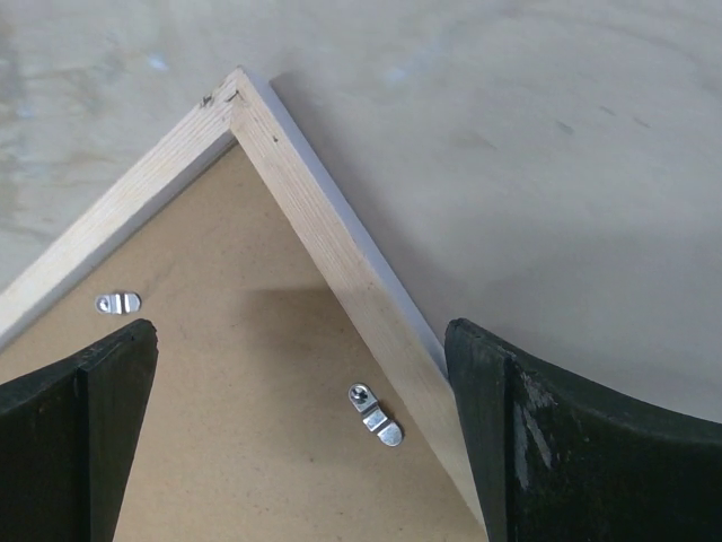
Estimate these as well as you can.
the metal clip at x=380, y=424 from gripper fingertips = 4.8 cm
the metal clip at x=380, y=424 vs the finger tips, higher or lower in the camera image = lower
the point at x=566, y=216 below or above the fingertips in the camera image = above
